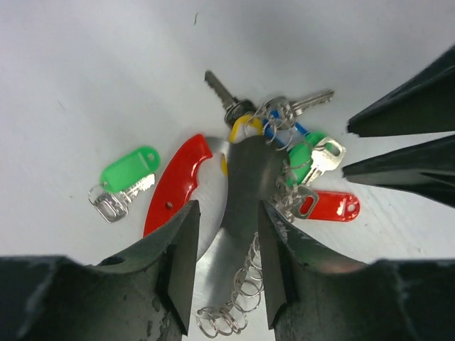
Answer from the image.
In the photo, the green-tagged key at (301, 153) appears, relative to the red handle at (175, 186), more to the right.
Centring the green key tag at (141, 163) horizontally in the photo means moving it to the right.
